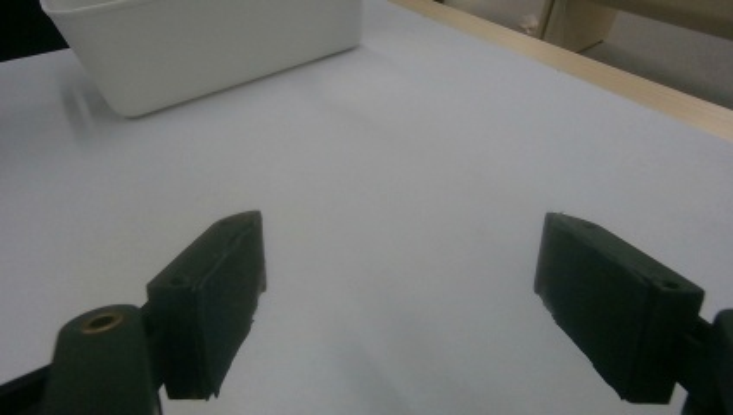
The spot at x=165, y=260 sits 22.8 centimetres from the camera.
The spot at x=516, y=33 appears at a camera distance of 49.9 centimetres.
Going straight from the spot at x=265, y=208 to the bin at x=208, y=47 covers 17.5 centimetres.
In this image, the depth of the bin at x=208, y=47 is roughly 33.0 centimetres.
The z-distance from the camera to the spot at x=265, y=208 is 25.7 centimetres.
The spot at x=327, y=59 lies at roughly 40.6 centimetres from the camera.
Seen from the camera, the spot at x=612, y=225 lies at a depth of 23.7 centimetres.
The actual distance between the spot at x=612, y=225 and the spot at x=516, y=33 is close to 36.0 centimetres.
